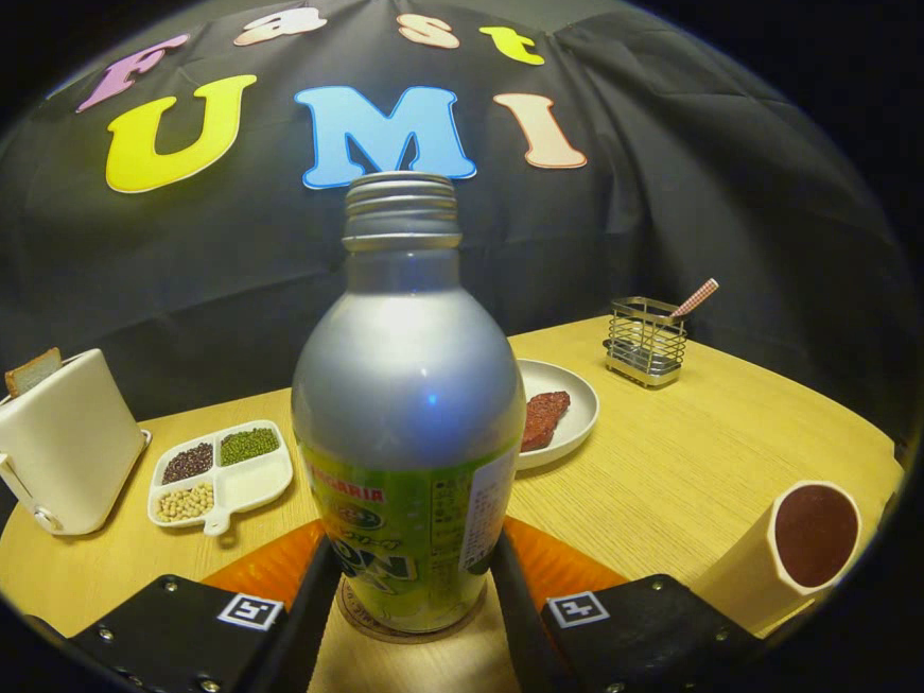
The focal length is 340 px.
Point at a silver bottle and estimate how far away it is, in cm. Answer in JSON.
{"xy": [410, 392], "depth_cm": 7.2}
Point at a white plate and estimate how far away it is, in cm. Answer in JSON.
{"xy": [546, 378], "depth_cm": 36.0}
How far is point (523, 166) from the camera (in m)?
0.556
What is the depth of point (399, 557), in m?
0.089
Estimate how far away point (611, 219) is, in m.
0.646
